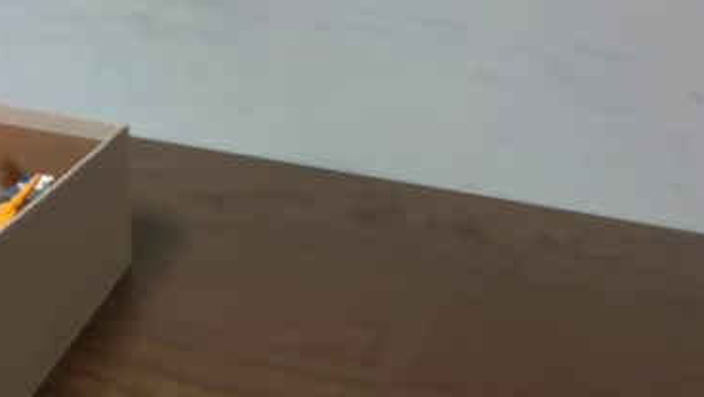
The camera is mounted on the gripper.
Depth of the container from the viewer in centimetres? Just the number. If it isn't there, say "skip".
27.5

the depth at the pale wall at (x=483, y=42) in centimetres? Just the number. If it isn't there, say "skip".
56.4

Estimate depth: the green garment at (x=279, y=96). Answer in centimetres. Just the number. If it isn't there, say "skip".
skip

